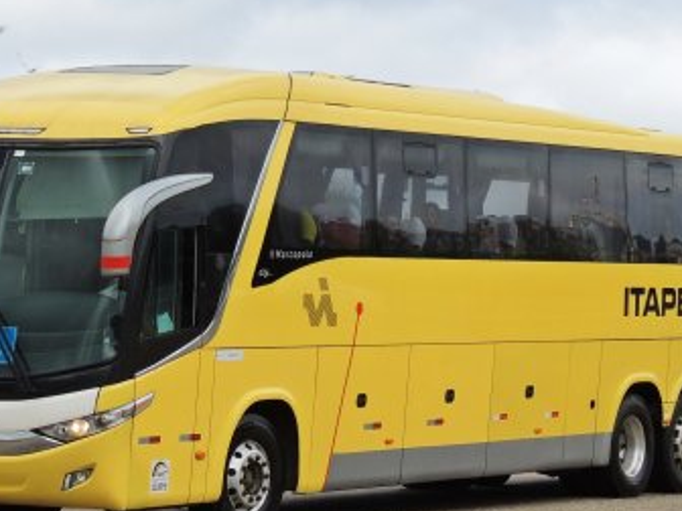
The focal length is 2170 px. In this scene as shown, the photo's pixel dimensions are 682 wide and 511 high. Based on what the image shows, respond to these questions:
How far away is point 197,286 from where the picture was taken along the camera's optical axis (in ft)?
53.8

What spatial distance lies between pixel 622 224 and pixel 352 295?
17.0ft

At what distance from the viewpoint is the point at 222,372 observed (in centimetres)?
1660

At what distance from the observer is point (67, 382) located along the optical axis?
15.6 metres

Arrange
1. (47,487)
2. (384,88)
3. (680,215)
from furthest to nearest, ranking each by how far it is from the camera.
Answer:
(680,215), (384,88), (47,487)

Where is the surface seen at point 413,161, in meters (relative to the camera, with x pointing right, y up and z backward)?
(0.64, 0.84, -19.20)

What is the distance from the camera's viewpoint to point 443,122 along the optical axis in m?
19.8

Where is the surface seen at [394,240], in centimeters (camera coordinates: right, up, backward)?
(47, 13, -1883)

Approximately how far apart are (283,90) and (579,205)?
16.7 ft

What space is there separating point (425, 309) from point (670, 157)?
18.0 ft

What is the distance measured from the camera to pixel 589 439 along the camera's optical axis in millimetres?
22246

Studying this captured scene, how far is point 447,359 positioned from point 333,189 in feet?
8.16

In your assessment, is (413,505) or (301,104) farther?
(413,505)

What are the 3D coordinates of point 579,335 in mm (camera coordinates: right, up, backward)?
(2393, -803, -21855)

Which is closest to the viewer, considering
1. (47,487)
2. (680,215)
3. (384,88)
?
(47,487)

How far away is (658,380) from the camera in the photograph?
23457 mm

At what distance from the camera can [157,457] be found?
52.1 ft

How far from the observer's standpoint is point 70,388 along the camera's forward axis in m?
15.6

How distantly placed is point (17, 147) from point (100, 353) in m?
1.80

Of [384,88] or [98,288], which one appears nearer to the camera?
[98,288]

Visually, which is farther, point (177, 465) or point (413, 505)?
point (413, 505)

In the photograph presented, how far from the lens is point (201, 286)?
1645 cm

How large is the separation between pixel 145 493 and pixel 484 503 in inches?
269
